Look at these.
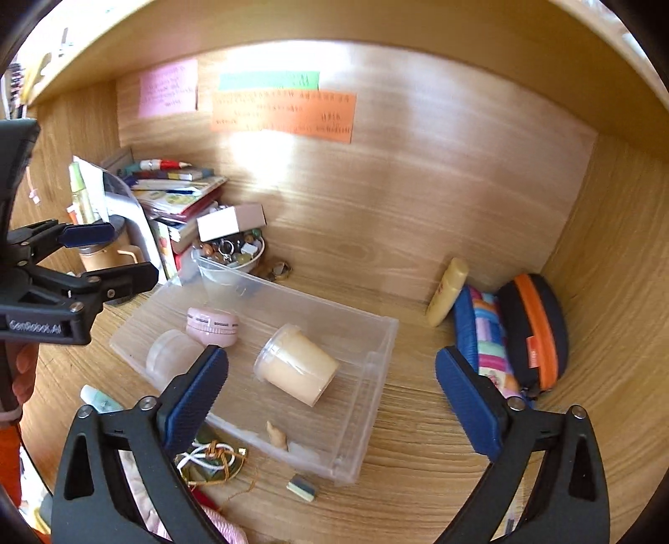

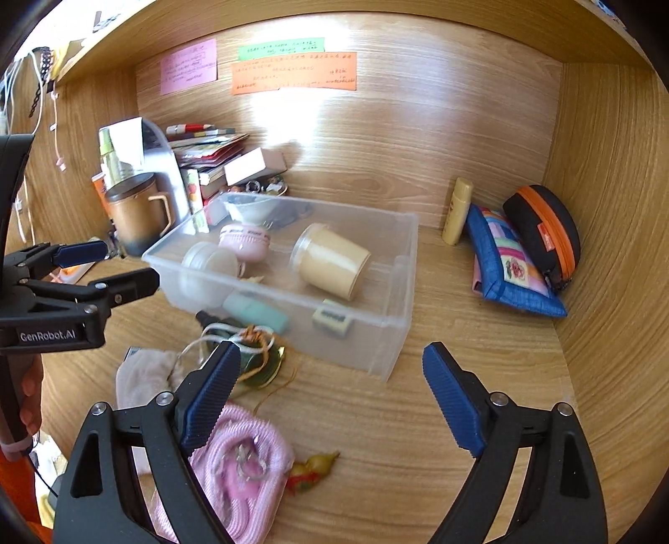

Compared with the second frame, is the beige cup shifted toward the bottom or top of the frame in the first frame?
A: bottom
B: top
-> A
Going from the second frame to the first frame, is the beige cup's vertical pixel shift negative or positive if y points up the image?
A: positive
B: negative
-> B
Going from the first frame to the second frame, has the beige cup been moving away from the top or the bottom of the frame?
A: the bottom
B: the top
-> A
